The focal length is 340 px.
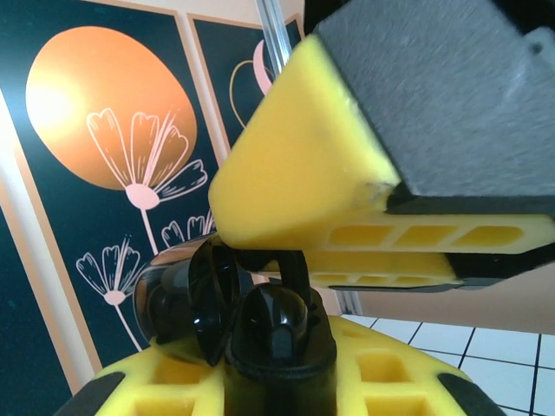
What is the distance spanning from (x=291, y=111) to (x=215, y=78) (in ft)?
2.283

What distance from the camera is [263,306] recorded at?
0.065 meters

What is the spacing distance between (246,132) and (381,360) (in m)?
0.055

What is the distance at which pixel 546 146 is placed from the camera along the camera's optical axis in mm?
47

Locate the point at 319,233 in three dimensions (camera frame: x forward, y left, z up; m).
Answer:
(0.061, -0.008, -0.004)

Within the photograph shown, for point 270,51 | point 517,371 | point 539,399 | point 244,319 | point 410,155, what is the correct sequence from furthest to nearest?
point 270,51
point 517,371
point 539,399
point 244,319
point 410,155

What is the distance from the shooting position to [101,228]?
0.500 m

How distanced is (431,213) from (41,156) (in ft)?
1.748

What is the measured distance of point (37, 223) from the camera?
0.443 m

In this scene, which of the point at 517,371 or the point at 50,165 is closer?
the point at 50,165

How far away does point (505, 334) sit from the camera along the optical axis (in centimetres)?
60.5

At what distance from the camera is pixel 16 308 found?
1.366 ft

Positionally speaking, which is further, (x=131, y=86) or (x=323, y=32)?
(x=131, y=86)

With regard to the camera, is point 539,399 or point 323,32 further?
point 539,399

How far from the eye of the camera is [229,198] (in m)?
0.070

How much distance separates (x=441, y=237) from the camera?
0.062 m

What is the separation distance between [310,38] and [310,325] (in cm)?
5.5

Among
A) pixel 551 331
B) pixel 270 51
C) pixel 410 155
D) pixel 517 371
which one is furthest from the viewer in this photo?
pixel 270 51

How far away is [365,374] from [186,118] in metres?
0.624

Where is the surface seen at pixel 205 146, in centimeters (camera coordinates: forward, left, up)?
(65.7, 13.4, 12.1)

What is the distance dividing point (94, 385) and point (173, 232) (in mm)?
540

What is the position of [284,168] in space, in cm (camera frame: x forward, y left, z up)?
(5.9, -0.1, 0.7)

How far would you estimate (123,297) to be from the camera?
51.0 centimetres
